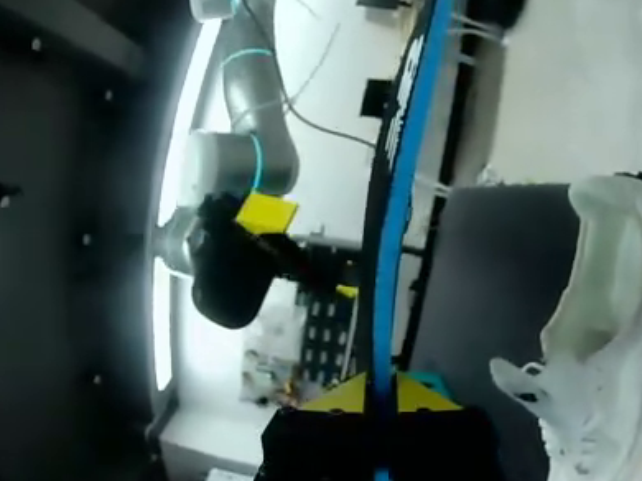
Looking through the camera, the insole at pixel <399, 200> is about 9 centimetres away.
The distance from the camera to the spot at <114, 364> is 306 centimetres.
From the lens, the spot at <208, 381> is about 356 centimetres away.
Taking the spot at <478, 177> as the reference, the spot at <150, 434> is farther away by 60 centimetres.
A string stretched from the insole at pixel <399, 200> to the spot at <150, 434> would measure 410 centimetres.
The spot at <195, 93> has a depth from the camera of 269 centimetres.
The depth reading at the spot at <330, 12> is 278 centimetres.
